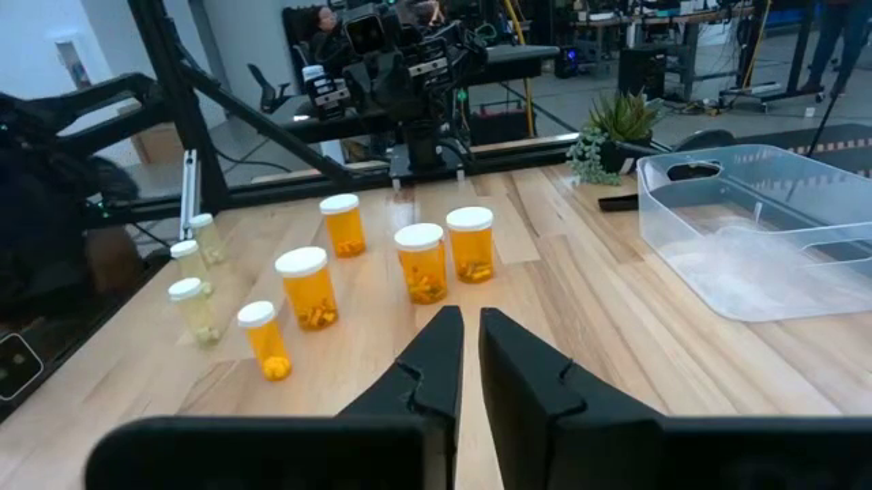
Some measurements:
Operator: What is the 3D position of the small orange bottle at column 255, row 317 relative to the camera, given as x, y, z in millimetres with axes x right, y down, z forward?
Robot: (-134, 52, 326)
